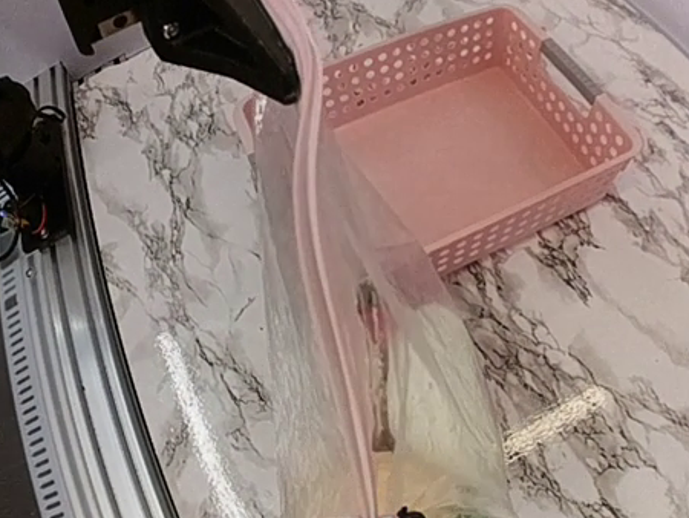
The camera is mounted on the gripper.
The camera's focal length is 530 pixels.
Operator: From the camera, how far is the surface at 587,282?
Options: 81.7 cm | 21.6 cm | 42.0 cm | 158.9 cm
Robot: 42.0 cm
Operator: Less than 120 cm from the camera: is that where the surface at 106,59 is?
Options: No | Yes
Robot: Yes
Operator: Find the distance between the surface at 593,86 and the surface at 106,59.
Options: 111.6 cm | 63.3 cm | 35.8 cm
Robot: 63.3 cm
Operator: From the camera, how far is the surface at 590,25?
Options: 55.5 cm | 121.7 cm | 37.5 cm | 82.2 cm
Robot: 55.5 cm
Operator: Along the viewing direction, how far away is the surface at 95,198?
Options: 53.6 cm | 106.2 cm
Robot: 53.6 cm
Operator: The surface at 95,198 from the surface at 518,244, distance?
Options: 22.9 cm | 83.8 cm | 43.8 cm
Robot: 43.8 cm
